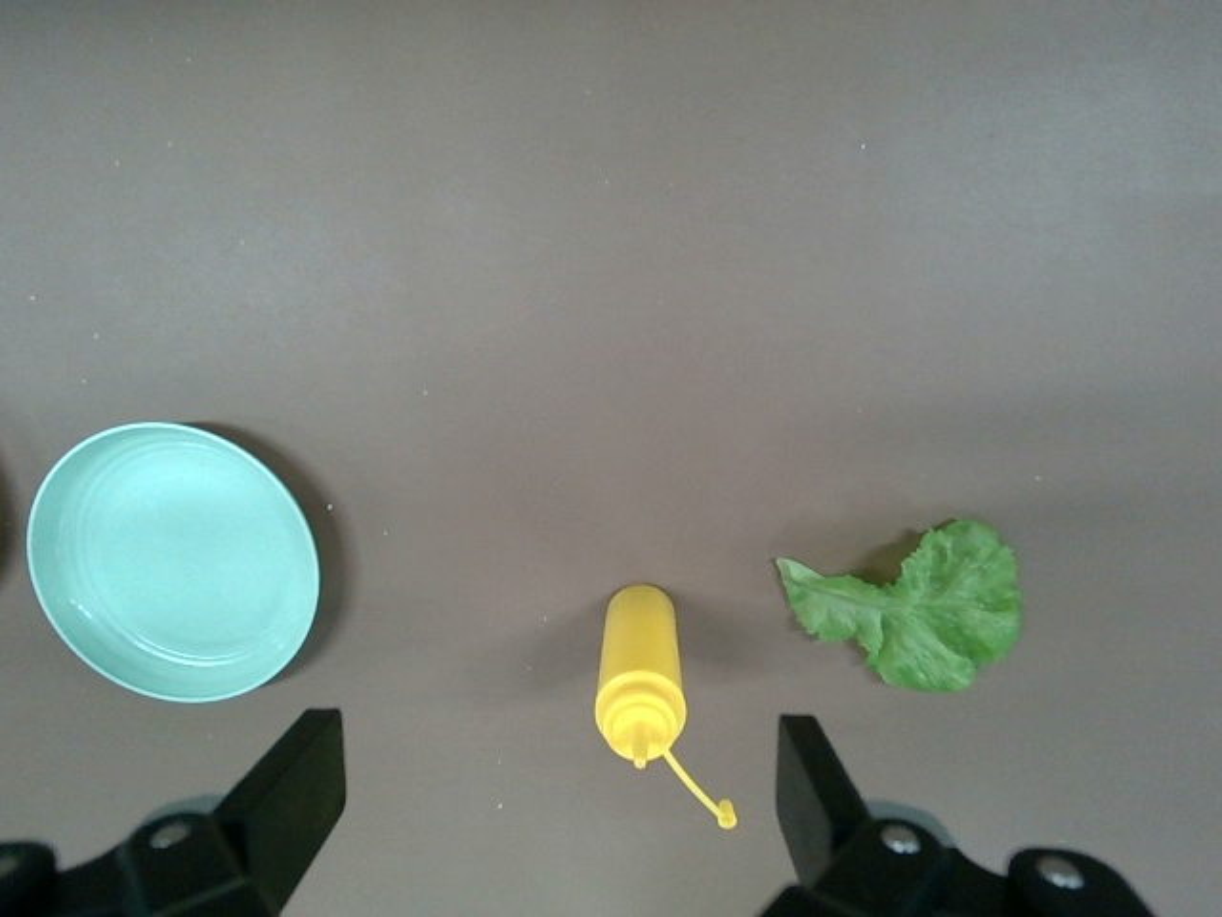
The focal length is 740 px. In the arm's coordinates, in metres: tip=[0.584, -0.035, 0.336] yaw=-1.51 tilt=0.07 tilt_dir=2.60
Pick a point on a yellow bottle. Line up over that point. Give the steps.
Yellow bottle: pixel (640, 669)
Where the gripper would land: (613, 464)
Gap right in the image ~ 0.018 m
Gap up in the image ~ -0.086 m
Image right, in the arm's axes = (cos(yaw), sin(yaw)) = (cos(-1.51), sin(-1.51)) = (0.061, -0.998)
Image up, in the arm's axes = (-sin(yaw), cos(yaw)) = (0.998, 0.061)
Move = gap right * image right + gap up * image up = 0.018 * (0.061, -0.998) + (-0.086) * (0.998, 0.061) = (-0.085, -0.023) m
New position = tip + move = (0.584, -0.035) + (-0.085, -0.023) = (0.499, -0.058) m
Distance to move = sqrt((-0.085)**2 + (-0.023)**2) = 0.088 m
Lined up before moving (within 0.02 m)? 0.088 >= 0.02, so no
